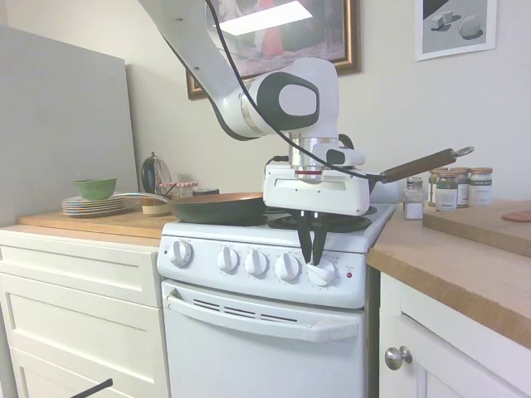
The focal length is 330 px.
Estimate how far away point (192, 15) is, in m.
0.441
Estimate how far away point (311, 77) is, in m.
0.511
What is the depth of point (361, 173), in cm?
51.7
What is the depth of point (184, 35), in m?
0.470
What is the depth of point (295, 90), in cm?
47.4
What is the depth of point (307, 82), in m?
0.486
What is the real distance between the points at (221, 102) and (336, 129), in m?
0.198
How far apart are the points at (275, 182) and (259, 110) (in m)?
0.174
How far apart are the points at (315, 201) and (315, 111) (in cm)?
15.2
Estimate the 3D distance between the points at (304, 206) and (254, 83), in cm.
22.3
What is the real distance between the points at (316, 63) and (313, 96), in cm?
6.8
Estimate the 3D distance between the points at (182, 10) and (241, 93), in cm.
13.8
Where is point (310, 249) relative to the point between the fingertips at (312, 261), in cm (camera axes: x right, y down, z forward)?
-0.3, -2.1, -0.2
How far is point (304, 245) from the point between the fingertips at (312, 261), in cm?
3.4
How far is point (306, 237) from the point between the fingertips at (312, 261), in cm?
4.8
